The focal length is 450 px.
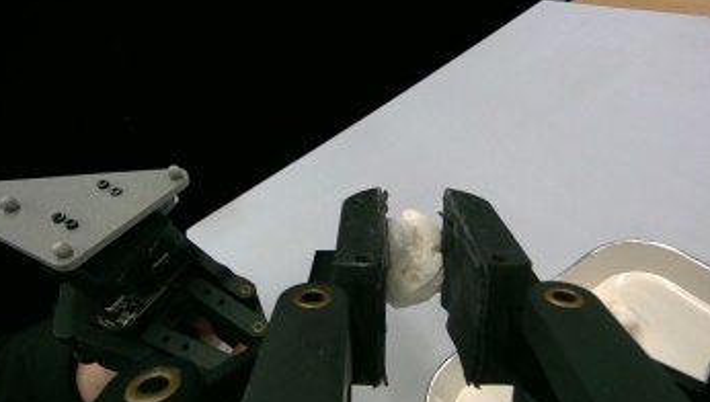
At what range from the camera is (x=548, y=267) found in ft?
0.857

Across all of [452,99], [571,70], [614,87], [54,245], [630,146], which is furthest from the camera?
[452,99]

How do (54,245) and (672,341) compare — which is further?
(672,341)

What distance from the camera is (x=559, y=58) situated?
0.422 metres

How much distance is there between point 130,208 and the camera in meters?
0.184

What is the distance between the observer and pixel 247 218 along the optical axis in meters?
0.474

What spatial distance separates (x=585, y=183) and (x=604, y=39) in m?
0.196

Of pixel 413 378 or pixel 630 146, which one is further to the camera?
pixel 630 146

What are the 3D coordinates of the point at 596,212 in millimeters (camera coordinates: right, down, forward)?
(152, 7, 274)

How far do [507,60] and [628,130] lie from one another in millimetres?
185

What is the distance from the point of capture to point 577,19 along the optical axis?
0.458 meters

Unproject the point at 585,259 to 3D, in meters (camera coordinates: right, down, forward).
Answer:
(0.124, 0.031, 0.233)

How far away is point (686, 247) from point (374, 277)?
0.233m

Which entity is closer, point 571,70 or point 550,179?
point 550,179

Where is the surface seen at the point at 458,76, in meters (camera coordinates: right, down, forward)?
(0.115, -0.137, 0.487)

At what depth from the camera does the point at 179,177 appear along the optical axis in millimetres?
201

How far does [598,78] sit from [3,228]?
40.9cm

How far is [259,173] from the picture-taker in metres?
1.176

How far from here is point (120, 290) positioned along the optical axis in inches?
7.74

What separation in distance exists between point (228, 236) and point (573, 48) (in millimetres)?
391

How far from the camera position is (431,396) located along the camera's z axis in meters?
0.221

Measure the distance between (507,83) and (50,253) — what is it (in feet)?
1.301

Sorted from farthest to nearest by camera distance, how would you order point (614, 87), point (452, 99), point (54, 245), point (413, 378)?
point (452, 99)
point (614, 87)
point (413, 378)
point (54, 245)
